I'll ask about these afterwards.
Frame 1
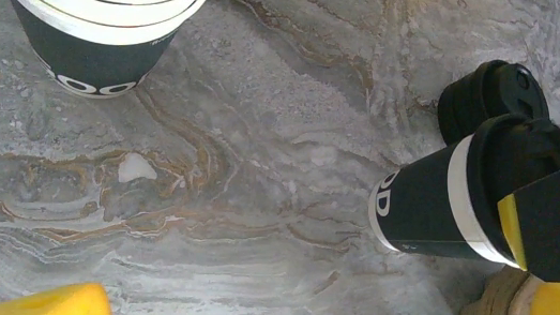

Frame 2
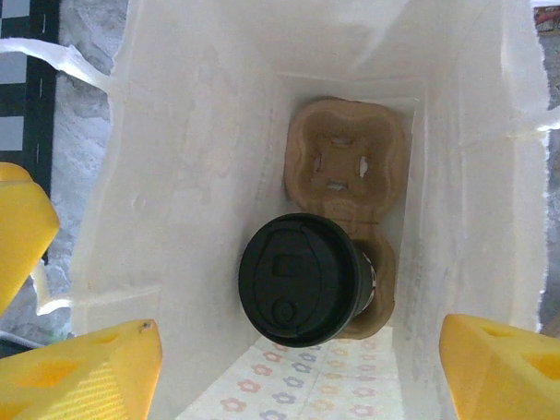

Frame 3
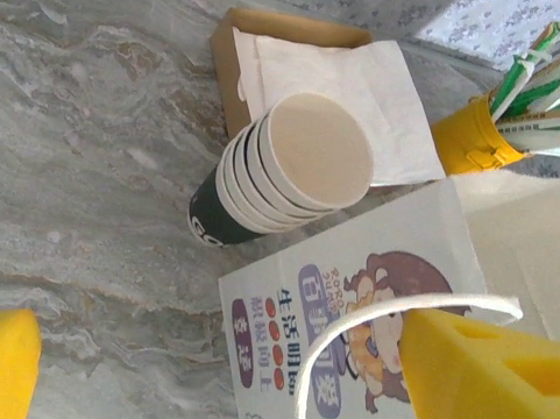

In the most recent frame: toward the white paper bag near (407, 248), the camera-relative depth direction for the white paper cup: closer
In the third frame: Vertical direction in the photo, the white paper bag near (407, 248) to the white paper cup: up.
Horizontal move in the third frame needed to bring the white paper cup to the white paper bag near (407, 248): right.
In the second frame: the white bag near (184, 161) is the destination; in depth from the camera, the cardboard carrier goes closer
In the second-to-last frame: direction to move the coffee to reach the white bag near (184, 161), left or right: left
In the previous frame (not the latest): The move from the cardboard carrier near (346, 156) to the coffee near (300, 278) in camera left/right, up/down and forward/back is 48 millimetres left, 93 millimetres down and 133 millimetres back.
